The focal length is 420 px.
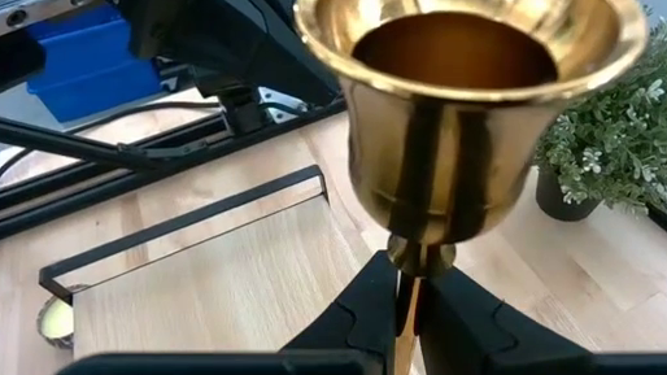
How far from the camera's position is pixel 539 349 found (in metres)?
0.055

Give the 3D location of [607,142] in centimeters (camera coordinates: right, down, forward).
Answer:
(22.3, -3.7, 32.3)

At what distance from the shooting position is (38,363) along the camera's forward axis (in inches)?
17.16

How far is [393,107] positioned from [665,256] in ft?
1.675

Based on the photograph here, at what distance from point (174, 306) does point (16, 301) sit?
31.8 cm

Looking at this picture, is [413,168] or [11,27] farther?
[11,27]

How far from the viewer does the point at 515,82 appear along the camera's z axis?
0.240 feet

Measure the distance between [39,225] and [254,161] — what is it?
0.935 feet

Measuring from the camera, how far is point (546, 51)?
7.0 centimetres

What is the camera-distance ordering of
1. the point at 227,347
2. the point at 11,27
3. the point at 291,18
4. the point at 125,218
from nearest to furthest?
the point at 11,27
the point at 291,18
the point at 227,347
the point at 125,218

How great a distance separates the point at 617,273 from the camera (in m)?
0.415

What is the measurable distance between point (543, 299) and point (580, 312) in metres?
0.036

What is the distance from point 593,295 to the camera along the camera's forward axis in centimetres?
40.4

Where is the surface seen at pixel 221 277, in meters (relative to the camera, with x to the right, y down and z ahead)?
(-0.080, 0.064, 0.305)

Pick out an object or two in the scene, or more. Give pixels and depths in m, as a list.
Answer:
- tall gold candle stick holder [470, 103]: 0.050 m

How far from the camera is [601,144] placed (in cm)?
33.2

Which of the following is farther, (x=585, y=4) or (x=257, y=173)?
(x=257, y=173)

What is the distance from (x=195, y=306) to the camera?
291 mm
